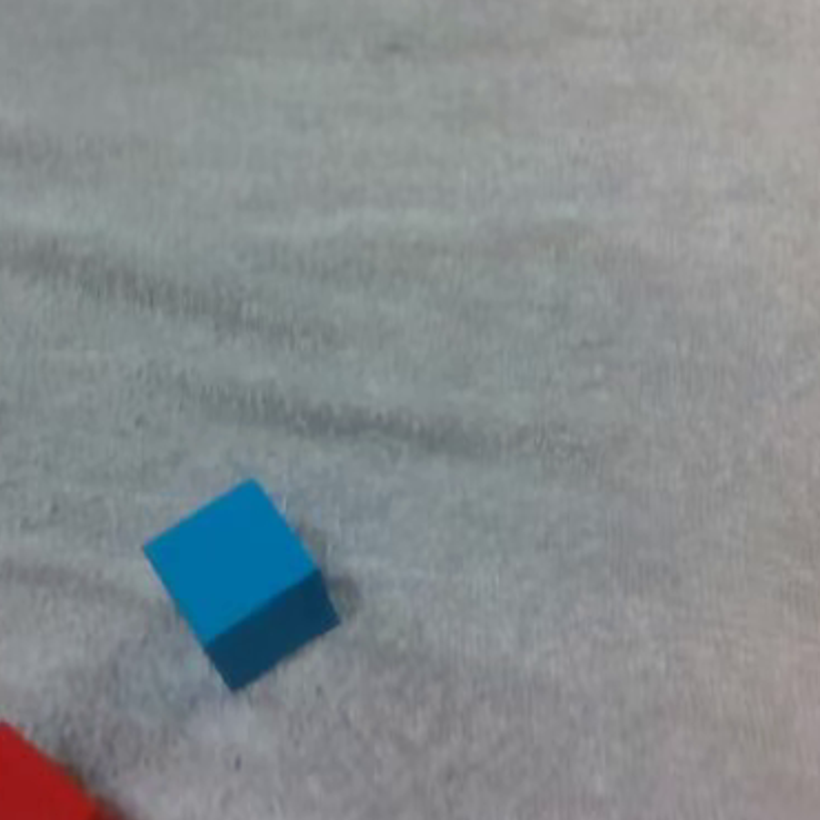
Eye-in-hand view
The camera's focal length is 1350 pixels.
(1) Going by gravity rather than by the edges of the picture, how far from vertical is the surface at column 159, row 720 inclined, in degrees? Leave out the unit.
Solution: 90
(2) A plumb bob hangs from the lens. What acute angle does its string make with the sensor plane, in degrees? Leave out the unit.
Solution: 59
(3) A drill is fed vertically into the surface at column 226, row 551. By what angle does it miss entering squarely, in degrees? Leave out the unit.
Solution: 1
